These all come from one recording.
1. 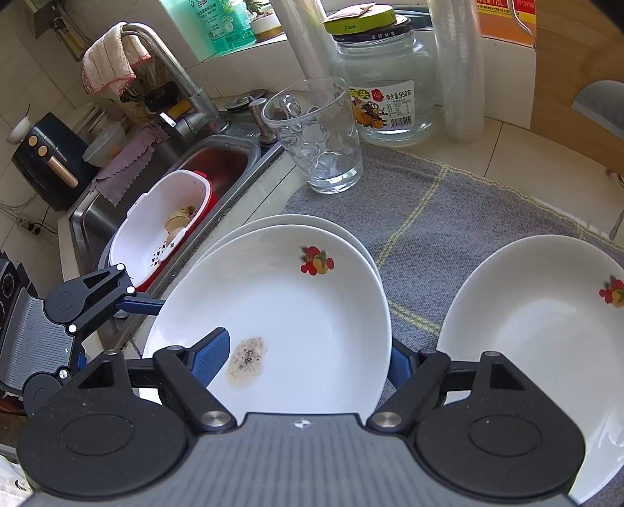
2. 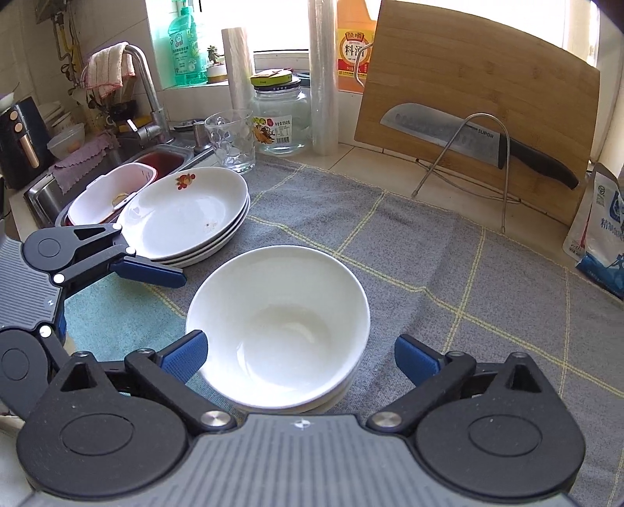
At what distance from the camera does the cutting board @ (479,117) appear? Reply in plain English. Measured from the camera, the cutting board @ (479,117) is 29.4cm away.
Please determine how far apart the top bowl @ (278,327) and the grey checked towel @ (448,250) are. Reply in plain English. Going straight from the top bowl @ (278,327) to the grey checked towel @ (448,250) covers 24.1cm.
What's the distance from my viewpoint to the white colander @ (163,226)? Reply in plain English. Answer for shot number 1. The distance between the camera and the white colander @ (163,226) comes out to 48.7cm.
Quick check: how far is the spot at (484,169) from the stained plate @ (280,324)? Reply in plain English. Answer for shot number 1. The vector from the spot at (484,169) to the stained plate @ (280,324) has a length of 24.1cm.
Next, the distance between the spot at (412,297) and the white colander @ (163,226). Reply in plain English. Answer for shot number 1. The distance of the spot at (412,297) from the white colander @ (163,226) is about 45.0cm.
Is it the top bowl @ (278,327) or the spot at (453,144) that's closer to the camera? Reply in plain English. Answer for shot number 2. Depth-wise, of the top bowl @ (278,327) and the spot at (453,144), the nearer is the top bowl @ (278,327).
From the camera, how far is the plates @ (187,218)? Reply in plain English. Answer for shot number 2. The plates @ (187,218) have a depth from the camera of 37.0cm.
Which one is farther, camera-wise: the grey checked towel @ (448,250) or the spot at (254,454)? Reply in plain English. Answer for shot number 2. Of the grey checked towel @ (448,250) and the spot at (254,454), the more remote from the camera is the grey checked towel @ (448,250).
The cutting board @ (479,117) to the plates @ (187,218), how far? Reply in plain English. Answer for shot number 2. The distance from the cutting board @ (479,117) to the plates @ (187,218) is 42.1cm.
